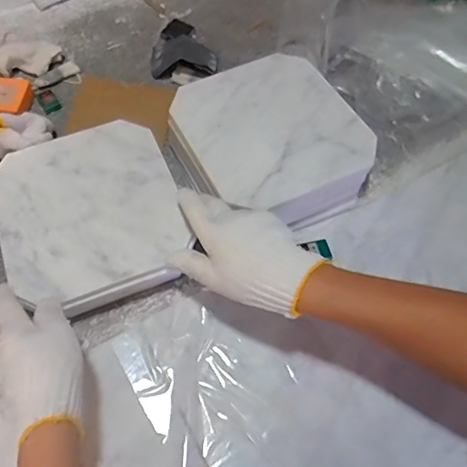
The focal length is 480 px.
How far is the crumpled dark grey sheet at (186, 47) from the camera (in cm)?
72.5
